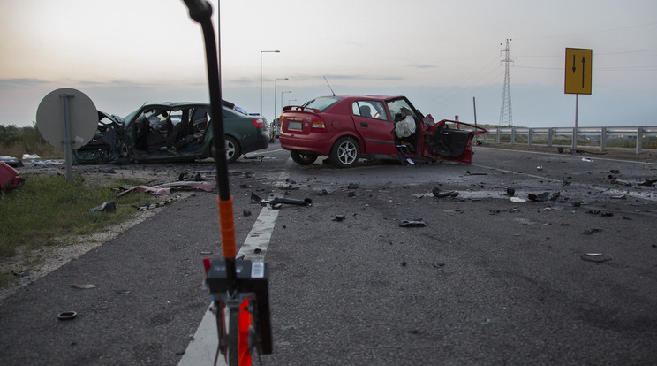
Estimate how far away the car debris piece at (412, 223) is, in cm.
589.5
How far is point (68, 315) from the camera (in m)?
3.111
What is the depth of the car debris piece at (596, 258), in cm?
441.8
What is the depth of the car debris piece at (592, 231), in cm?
556.6
